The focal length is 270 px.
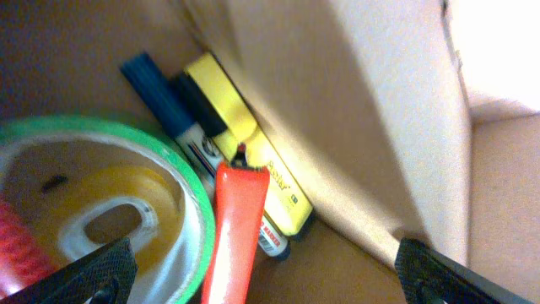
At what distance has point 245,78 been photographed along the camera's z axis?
0.116m

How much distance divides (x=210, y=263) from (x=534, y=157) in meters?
0.173

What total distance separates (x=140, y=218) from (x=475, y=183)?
6.87 inches

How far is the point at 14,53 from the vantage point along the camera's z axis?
109mm

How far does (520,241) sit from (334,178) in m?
0.086

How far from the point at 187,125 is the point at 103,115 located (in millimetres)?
39

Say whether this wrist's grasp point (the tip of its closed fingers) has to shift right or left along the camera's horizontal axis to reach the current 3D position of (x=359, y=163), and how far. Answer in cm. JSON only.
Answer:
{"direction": "right", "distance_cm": 3.0}

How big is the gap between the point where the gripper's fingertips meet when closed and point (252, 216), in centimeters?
2.5

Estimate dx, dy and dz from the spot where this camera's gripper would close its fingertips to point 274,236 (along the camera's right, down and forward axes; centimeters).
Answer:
(0.4, 1.7, 7.1)

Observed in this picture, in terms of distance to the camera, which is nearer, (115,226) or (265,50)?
(265,50)

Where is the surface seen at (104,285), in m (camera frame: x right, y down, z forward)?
(-0.047, 0.039, 0.078)

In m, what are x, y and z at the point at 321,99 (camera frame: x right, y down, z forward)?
(0.016, -0.015, 0.082)

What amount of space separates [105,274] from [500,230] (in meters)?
0.159

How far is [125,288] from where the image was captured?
8.9cm

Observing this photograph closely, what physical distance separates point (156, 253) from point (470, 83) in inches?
7.85

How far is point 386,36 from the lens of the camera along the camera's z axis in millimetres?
72

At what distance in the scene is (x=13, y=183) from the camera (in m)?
0.114

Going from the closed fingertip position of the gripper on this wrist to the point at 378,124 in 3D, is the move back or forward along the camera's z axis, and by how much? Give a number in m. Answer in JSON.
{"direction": "back", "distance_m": 0.025}

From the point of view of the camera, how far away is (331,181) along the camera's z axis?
0.385 feet

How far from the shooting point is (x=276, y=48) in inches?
3.25

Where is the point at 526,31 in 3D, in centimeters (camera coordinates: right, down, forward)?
(13.4, -6.2, 14.1)

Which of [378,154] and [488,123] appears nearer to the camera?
[378,154]

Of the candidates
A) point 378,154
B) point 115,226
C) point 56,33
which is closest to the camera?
point 378,154

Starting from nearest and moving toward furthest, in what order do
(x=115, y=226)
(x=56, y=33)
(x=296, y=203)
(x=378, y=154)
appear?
1. (x=378, y=154)
2. (x=56, y=33)
3. (x=115, y=226)
4. (x=296, y=203)

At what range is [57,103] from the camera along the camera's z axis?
4.68 inches

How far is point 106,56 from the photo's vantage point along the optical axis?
122mm

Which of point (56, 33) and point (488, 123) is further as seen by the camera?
point (488, 123)
